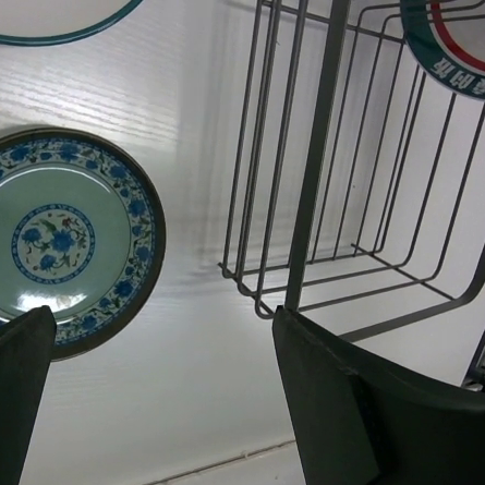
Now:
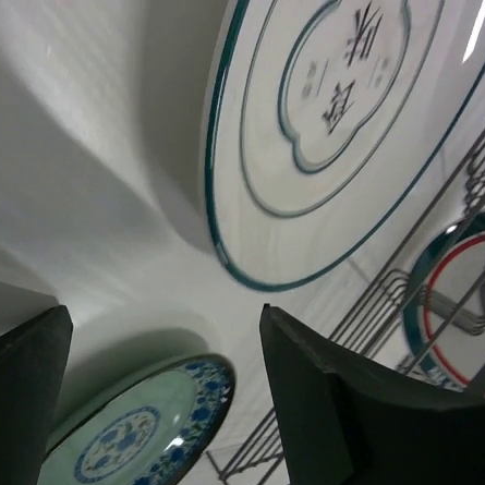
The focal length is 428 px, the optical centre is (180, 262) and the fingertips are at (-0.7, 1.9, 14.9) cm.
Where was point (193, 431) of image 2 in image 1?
[143, 226]
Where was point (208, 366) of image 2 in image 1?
[85, 149]
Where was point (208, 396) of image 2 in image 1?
[127, 186]
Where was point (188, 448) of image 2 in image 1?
[149, 244]
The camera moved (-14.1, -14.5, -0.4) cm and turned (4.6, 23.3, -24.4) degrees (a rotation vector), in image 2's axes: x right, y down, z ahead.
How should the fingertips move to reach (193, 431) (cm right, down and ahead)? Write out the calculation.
Match in image 1: (143, 226)
Lens distortion: small
Corrected for the turn = (143, 226) rotated by (-4.6, -23.3, 24.4) degrees = (-29, 204)
Disparity in y = 204 - 431 = -227 px
Pixels from centre = 204 - 262 = -58 px
Depth = (focal length * move down - pixels from centre * move ahead) / disparity = (428 * (-14.5) - (-58) * (-0.4)) / (-227) = (-6206 - 23.2) / (-227) = -6229.2 / (-227) = 27.4 cm
Right of the camera = (x - centre x) * depth / focal length = (193 - 180) * 27.4 / 428 = 0.8 cm
Down from the camera = (y - centre y) * depth / focal length = (431 - 262) * 27.4 / 428 = 10.8 cm
From the fingertips = (right, down, depth) - fingertips = (0.8, 10.8, 27.4) - (-0.7, 1.9, 14.9) = (1.5, 8.9, 12.5) cm
If I closed now, would that point be between the fingertips? no
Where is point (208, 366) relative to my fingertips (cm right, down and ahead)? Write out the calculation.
Match in image 1: (85, 149)
Lens distortion: small
Corrected for the turn = (85, 149) rotated by (-4.6, -23.3, 24.4) degrees = (-55, 96)
Disparity in y = 96 - 366 = -270 px
Pixels from centre = 96 - 262 = -166 px
Depth = (focal length * move down - pixels from centre * move ahead) / disparity = (428 * (-14.5) - (-166) * (-0.4)) / (-270) = (-6206 - 66.4) / (-270) = -6272.4 / (-270) = 23.2 cm
Right of the camera = (x - centre x) * depth / focal length = (208 - 180) * 23.2 / 428 = 1.5 cm
Down from the camera = (y - centre y) * depth / focal length = (366 - 262) * 23.2 / 428 = 5.6 cm
From the fingertips = (right, down, depth) - fingertips = (1.5, 5.6, 23.2) - (-0.7, 1.9, 14.9) = (2.2, 3.7, 8.3) cm
If I closed now, would that point be between the fingertips? no
